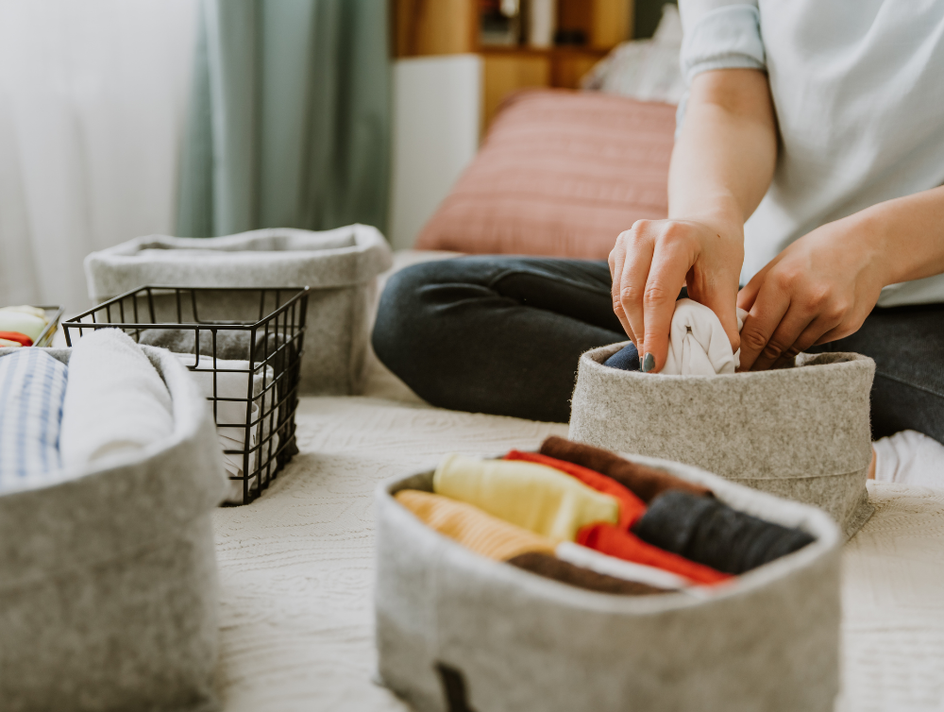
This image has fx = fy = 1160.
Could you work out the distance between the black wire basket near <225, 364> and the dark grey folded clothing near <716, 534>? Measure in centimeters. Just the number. 51.9
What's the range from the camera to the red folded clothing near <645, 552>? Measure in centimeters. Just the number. 65.8
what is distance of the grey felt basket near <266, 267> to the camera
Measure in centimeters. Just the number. 126.4
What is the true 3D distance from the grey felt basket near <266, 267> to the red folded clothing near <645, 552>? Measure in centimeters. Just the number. 71.8
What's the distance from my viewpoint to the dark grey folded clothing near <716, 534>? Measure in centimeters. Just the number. 65.8
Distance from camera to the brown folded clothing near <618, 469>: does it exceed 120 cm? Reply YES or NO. NO
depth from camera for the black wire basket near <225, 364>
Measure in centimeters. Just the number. 102.4
